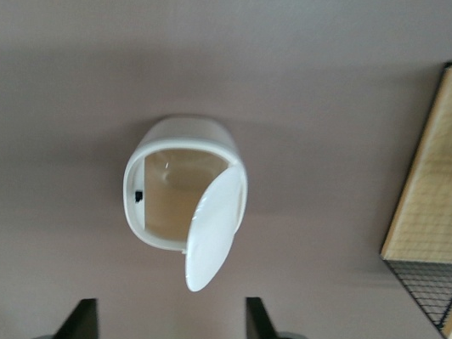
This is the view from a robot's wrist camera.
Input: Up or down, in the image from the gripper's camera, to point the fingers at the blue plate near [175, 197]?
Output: This photo doesn't show any blue plate.
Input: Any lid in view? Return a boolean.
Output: True
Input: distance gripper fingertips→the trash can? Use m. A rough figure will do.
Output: 0.34 metres.
